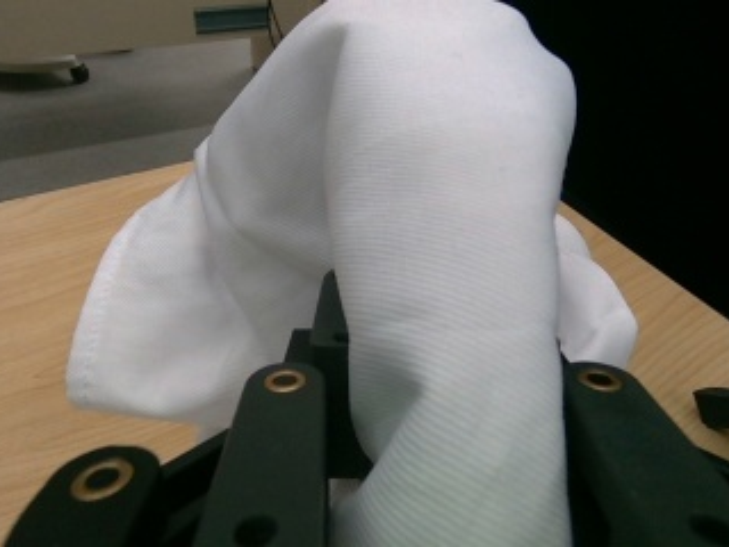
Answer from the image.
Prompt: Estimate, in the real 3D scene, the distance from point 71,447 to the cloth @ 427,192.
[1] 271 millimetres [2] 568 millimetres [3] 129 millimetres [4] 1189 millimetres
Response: [1]

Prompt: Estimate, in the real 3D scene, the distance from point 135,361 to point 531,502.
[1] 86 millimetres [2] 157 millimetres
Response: [1]

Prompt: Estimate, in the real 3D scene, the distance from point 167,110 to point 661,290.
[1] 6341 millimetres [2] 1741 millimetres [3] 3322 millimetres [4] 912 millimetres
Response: [2]

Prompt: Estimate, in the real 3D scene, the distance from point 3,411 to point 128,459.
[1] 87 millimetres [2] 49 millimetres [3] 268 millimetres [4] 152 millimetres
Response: [3]

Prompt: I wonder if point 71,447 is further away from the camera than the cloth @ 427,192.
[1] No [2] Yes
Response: [2]

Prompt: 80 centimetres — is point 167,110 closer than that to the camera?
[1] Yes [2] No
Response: [2]

